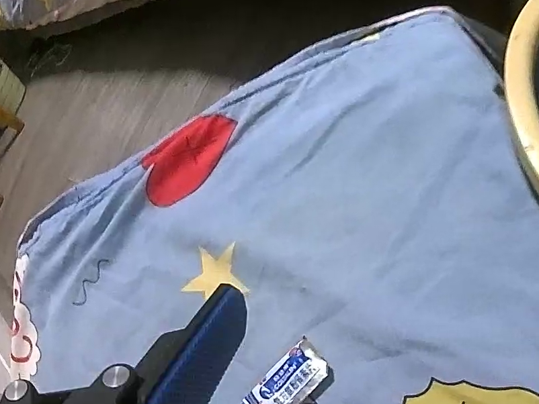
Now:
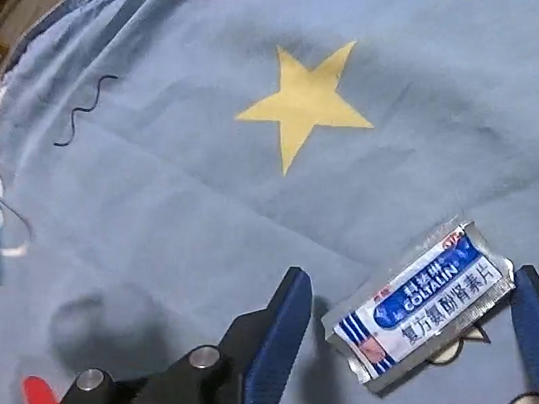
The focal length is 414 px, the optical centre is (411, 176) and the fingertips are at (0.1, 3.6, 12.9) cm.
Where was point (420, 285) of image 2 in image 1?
[280, 376]
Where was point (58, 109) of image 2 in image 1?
[72, 279]
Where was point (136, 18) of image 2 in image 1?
[115, 221]
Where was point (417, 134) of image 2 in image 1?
[271, 295]
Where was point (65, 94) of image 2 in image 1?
[75, 269]
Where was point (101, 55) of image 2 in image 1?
[96, 245]
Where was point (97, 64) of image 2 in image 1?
[94, 251]
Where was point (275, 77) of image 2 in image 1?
[199, 264]
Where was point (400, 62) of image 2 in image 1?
[259, 253]
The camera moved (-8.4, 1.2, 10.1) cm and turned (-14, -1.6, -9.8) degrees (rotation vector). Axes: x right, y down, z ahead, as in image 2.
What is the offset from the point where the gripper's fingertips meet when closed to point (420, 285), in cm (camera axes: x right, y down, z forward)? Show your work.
Same point in image 1: (280, 376)
Lens distortion: too large to triangulate
Depth ≈ 11.6 cm
Right of the camera = (x − centre x) × depth / focal length = (420 − 411) × 11.6 / 414 = 0.3 cm
Down from the camera = (y − centre y) × depth / focal length = (285 − 176) × 11.6 / 414 = 3.1 cm
Offset = (right, down, depth) − fingertips = (0.3, 3.1, 11.6) − (0.1, 3.6, 12.9) = (0.2, -0.5, -1.3) cm
Between the fingers? yes
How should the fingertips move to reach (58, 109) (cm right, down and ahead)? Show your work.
Same point in image 1: (72, 279)
Lens distortion: too large to triangulate
Depth ≈ 17.7 cm
Right of the camera ≈ -21.1 cm
Down from the camera ≈ -4.0 cm
Offset = (right, down, depth) − fingertips = (-21.1, -4.0, 17.7) − (0.1, 3.6, 12.9) = (-21.2, -7.6, 4.8) cm
Between the fingers? no
